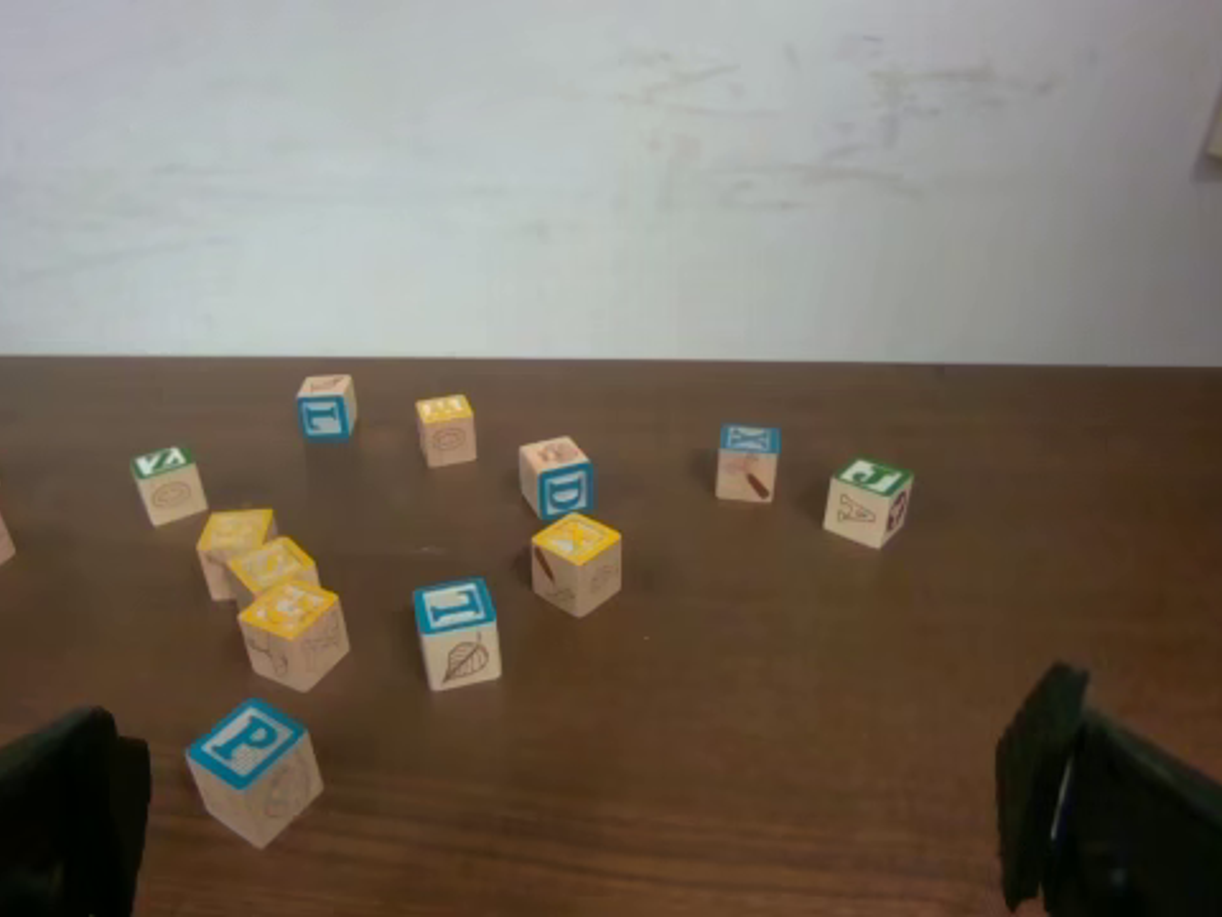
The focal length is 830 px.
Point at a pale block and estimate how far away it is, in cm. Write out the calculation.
Position in the image: (250, 762)
Edge pixels: (211, 813), (300, 724)
Span in pixels = sqrt((300 - 211)^2 + (813 - 724)^2) = 126 px
Actual span: about 4.1 cm
Depth = focal length * actual span / span in pixels = 830 * 4.1 / 126 = 27.0 cm
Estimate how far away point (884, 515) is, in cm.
39.2
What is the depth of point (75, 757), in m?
0.082
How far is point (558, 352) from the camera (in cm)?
63.0
